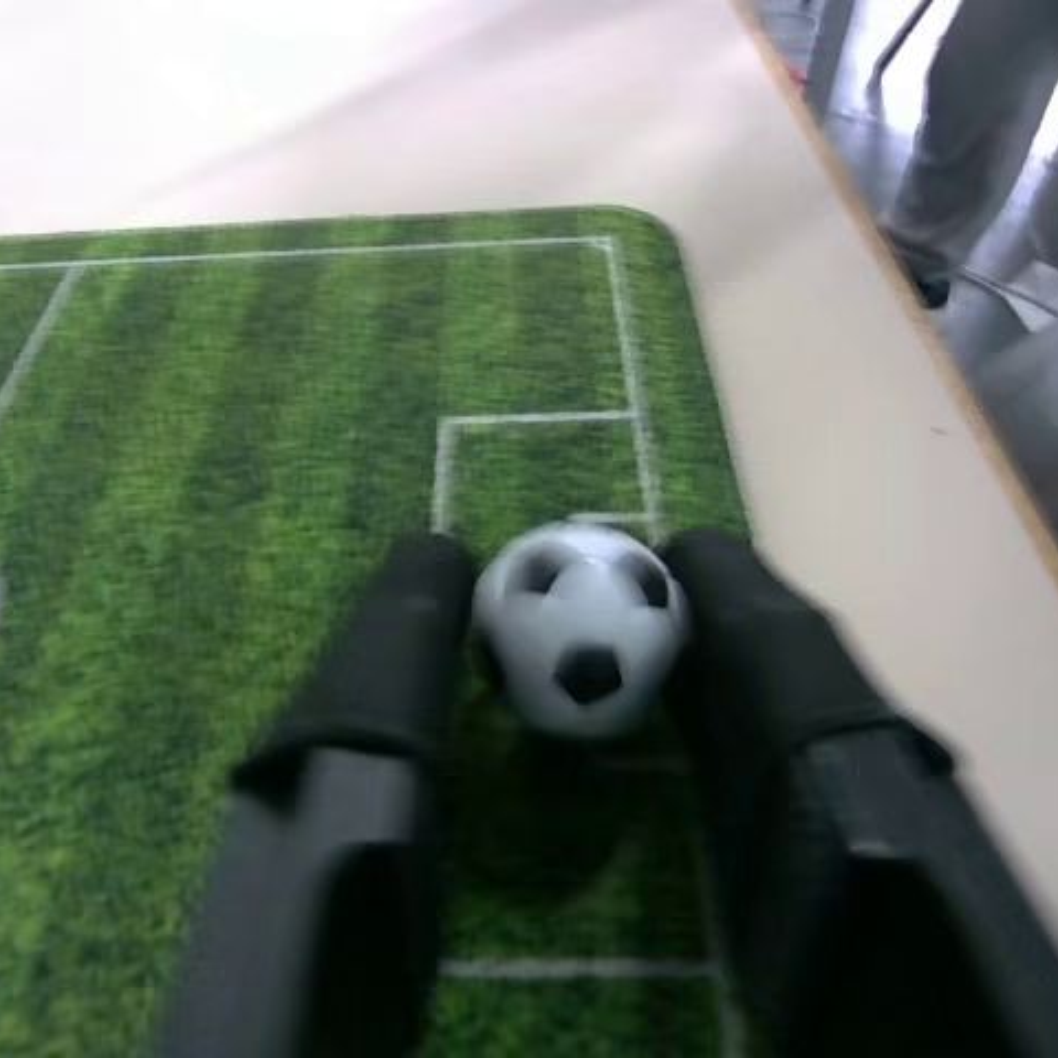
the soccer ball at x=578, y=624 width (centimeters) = 2
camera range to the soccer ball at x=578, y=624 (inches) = 3
